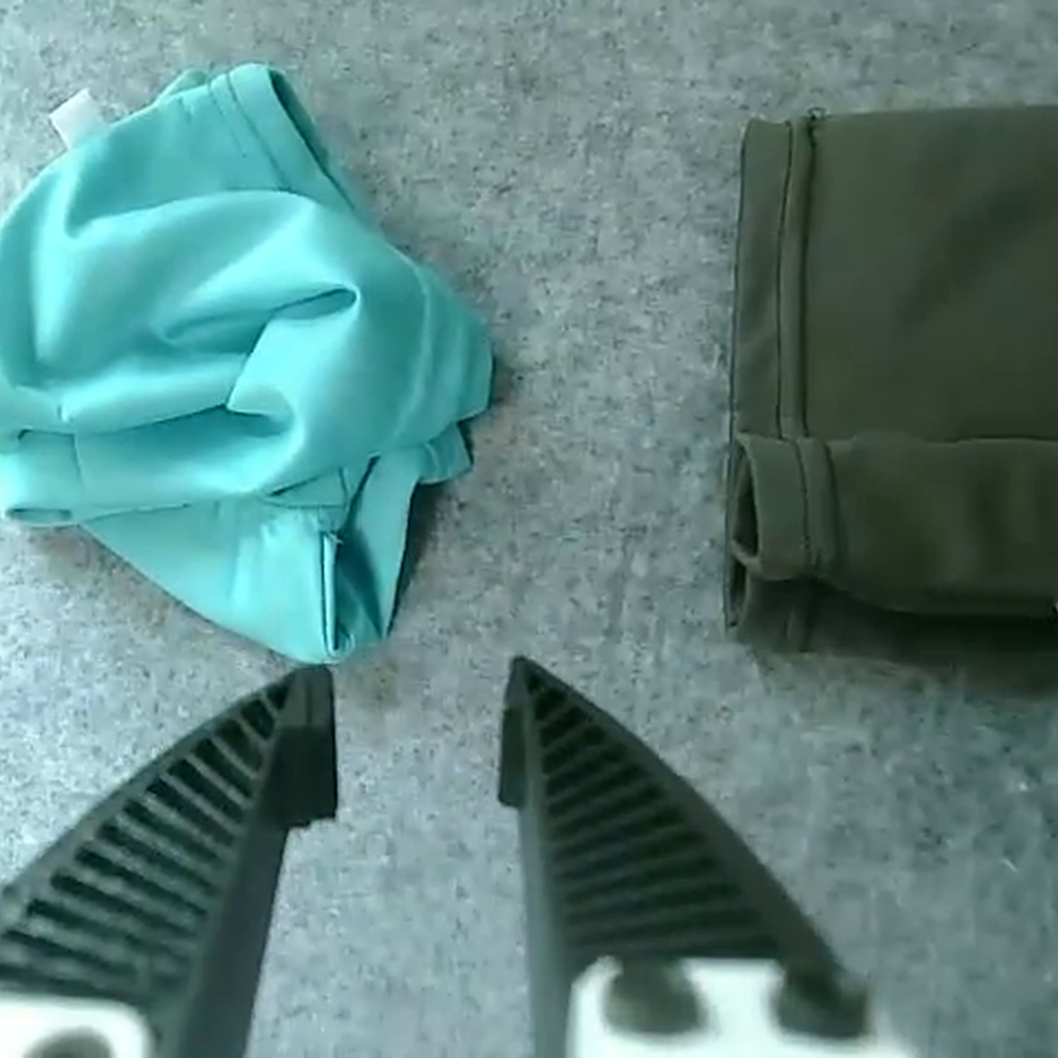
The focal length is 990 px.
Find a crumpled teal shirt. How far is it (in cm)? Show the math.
Position in the image: (206, 331)
Edge pixels: (42, 172), (394, 607)
Apparent span = sqrt((394 - 42)^2 + (607 - 172)^2) = 560 px
Real span: about 15.6 cm
Distance from the camera = focal length * real span / apparent span = 990 * 15.6 / 560 = 27.6 cm
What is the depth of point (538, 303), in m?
0.309
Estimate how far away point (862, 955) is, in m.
0.257
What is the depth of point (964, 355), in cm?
27.3
